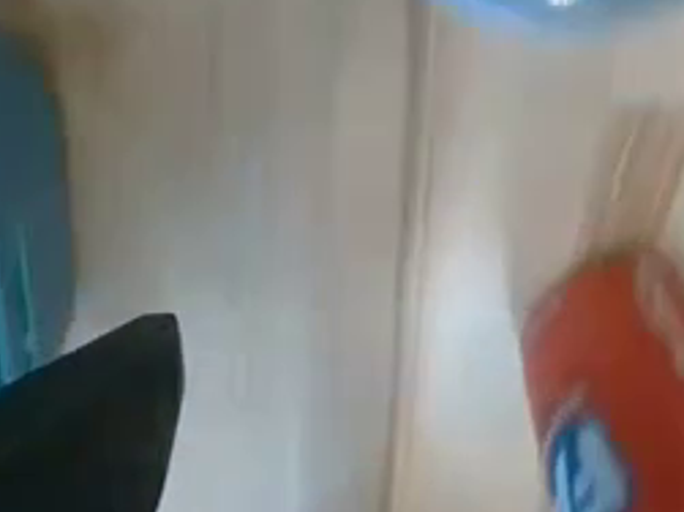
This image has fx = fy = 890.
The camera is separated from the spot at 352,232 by 277 mm.
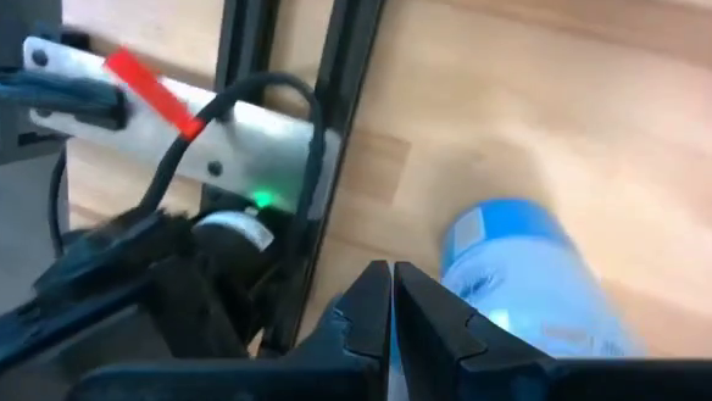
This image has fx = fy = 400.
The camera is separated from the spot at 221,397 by 35 mm.
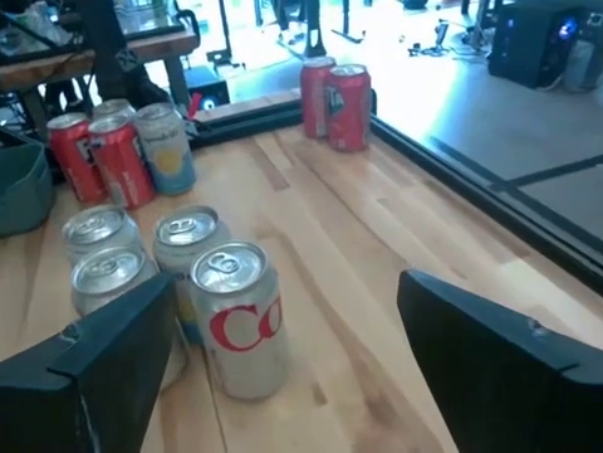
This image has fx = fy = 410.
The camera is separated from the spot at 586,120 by 2366 mm.
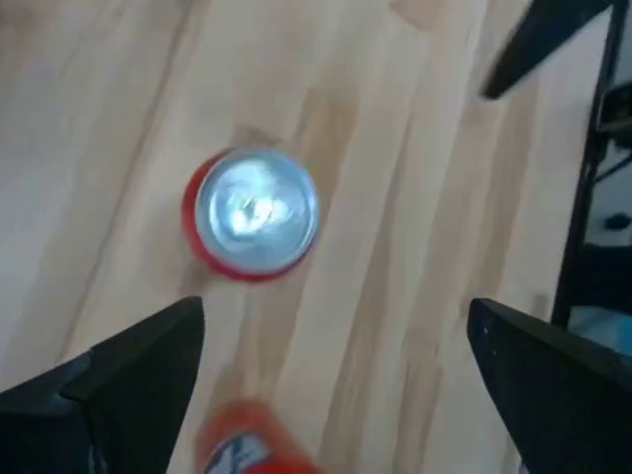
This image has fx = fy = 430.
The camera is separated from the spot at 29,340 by 255 mm.
